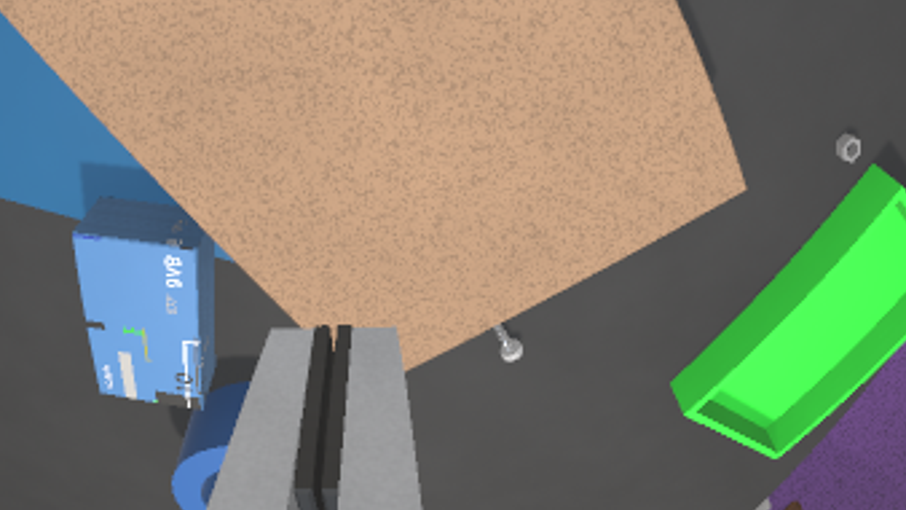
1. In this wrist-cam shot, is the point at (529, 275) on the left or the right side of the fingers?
From what I can see, right.
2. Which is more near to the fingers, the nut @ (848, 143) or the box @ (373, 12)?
The box is the nearer one.
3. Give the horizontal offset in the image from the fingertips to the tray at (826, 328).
For the tray: 29.0 cm to the right.
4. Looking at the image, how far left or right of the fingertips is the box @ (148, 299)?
Around 10.2 cm to the left.
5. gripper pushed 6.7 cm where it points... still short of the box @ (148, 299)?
yes
